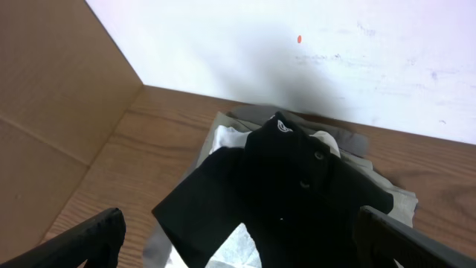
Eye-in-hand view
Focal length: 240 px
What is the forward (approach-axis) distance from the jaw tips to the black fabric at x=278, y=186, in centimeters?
roughly 12.9cm
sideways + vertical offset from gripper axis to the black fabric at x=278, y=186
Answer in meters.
right: 0.040m and down: 0.086m
